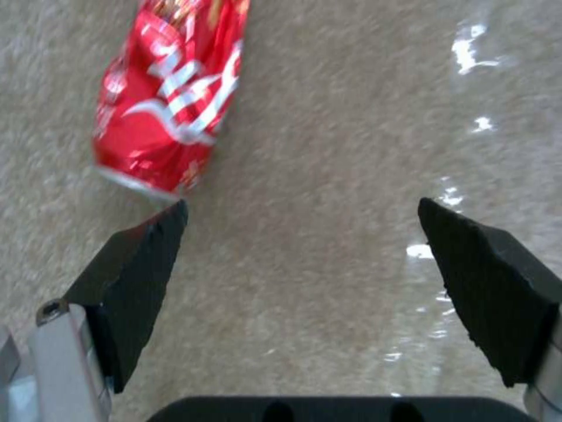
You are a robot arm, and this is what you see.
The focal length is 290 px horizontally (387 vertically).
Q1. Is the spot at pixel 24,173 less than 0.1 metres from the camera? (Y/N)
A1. N

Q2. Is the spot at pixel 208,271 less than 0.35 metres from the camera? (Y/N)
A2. Y

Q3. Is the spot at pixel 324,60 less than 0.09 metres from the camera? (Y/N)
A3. N

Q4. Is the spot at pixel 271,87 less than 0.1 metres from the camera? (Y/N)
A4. N

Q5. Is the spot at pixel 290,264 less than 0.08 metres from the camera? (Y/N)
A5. N

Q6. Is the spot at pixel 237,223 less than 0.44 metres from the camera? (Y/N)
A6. Y

